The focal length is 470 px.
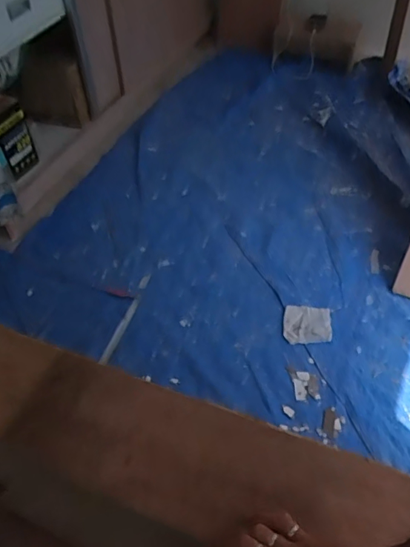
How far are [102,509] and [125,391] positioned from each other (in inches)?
5.69

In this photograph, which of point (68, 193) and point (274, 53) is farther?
point (274, 53)

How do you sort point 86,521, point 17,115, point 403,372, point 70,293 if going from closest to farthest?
point 86,521 → point 403,372 → point 70,293 → point 17,115

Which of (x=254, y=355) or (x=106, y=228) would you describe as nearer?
(x=254, y=355)

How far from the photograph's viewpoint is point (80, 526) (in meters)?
0.455

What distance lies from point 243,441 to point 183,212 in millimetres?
1362

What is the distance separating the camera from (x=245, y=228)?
174.7 centimetres

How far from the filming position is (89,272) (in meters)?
1.570

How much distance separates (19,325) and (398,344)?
114.3 centimetres

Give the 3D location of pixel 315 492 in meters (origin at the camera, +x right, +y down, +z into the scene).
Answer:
(0.121, 0.240, 0.485)

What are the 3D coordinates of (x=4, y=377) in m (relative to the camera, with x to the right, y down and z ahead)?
(-0.260, 0.135, 0.594)

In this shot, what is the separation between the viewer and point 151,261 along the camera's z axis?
64.37 inches

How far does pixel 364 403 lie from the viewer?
47.85 inches

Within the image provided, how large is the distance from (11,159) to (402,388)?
60.05 inches

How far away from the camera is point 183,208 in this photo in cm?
183.2

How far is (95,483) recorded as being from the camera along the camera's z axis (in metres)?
0.486

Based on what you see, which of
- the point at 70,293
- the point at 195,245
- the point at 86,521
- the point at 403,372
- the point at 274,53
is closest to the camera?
the point at 86,521

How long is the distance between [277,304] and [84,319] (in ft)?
1.992

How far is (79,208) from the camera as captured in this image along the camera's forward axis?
1813 mm

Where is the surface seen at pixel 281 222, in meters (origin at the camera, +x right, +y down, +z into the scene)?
(0.279, -0.179, 1.767)

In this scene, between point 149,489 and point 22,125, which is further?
point 22,125

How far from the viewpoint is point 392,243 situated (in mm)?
1656

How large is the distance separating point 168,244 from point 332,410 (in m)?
0.819
